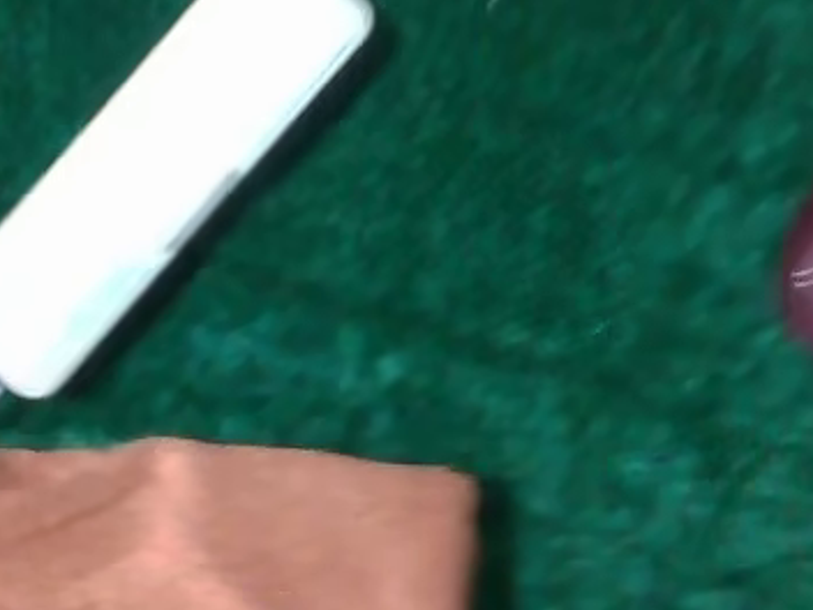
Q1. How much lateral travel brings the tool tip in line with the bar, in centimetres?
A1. 4.7 left

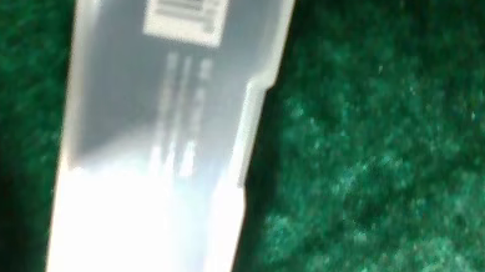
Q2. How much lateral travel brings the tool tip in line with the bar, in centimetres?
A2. 0.7 left

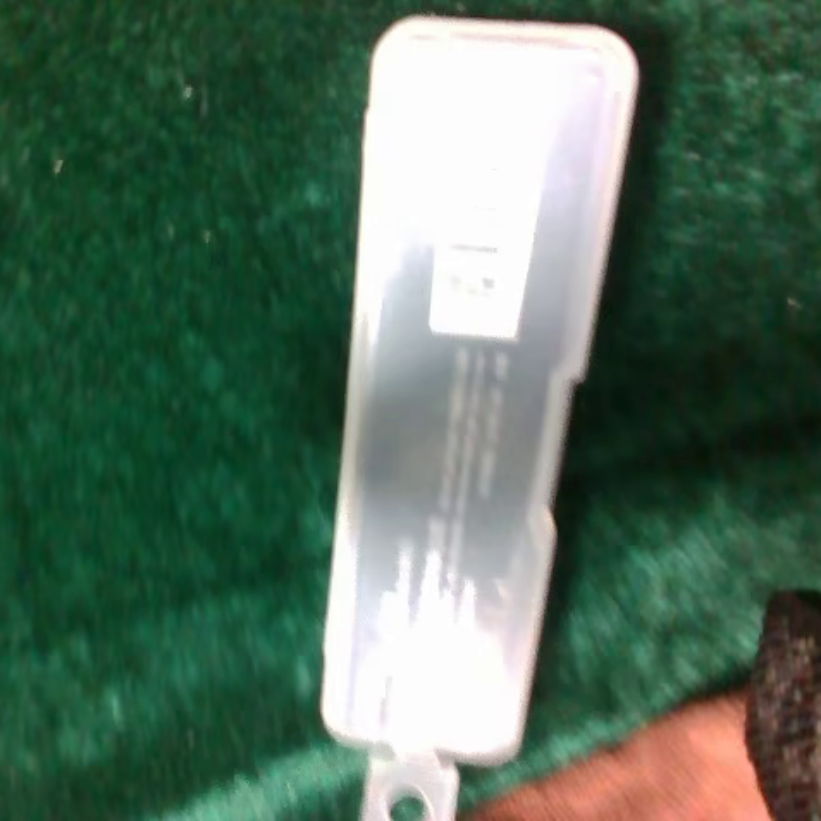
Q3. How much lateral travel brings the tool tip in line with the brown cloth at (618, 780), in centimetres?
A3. 5.3 right

